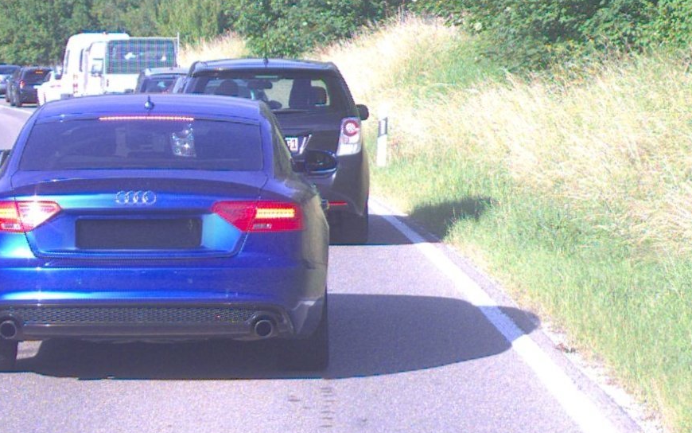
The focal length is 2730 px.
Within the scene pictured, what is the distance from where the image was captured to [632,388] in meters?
13.4

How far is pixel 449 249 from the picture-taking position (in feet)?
76.0

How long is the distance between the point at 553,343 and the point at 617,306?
1406 millimetres

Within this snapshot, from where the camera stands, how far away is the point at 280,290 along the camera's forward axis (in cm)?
1269

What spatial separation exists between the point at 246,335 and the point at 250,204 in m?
0.60

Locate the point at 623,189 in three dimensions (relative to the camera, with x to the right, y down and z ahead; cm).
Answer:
(252, -25, 2466)

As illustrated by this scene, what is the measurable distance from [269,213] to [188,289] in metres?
0.53

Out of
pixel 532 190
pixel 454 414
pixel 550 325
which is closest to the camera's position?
pixel 454 414

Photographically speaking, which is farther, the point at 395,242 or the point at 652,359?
the point at 395,242

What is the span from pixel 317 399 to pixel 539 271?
6.83m

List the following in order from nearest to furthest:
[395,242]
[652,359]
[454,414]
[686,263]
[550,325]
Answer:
[454,414] < [652,359] < [550,325] < [686,263] < [395,242]

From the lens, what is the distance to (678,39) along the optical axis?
1752 inches

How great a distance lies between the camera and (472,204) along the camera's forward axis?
27644 millimetres

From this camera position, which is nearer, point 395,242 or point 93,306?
point 93,306

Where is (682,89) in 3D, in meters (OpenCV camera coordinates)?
(4.38, -1.64, 35.25)

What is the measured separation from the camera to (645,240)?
21440 millimetres

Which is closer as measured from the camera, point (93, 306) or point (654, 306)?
point (93, 306)

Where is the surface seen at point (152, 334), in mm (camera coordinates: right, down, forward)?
(-883, 535, 12565)

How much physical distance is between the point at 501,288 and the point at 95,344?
6.95 m

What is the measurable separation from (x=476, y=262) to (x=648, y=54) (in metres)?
24.5

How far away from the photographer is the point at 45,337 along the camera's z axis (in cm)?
1287

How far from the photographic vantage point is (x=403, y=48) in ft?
252

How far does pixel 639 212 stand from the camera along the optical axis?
24.4 m
